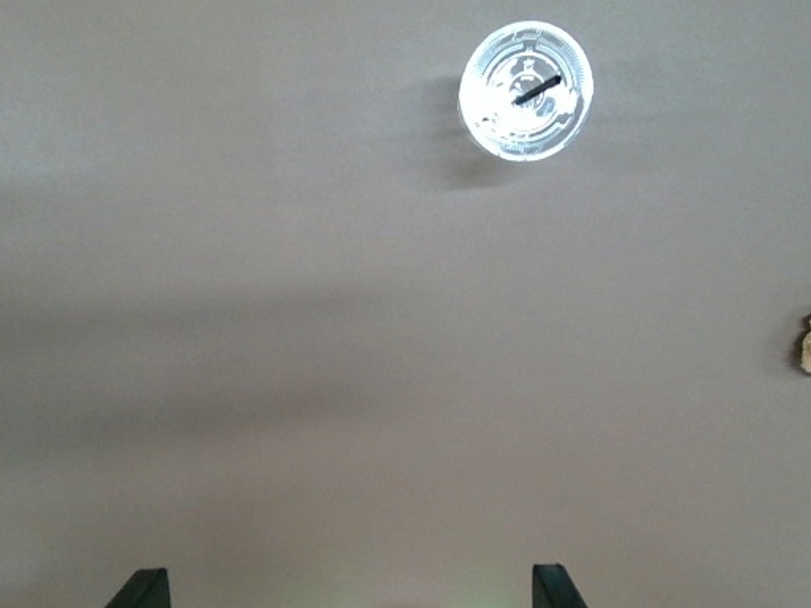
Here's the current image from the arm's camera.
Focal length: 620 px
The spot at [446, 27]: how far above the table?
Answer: Around 0.0 centimeters.
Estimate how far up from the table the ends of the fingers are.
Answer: Around 48.3 centimeters.
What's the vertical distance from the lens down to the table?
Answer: Around 62.4 centimeters.
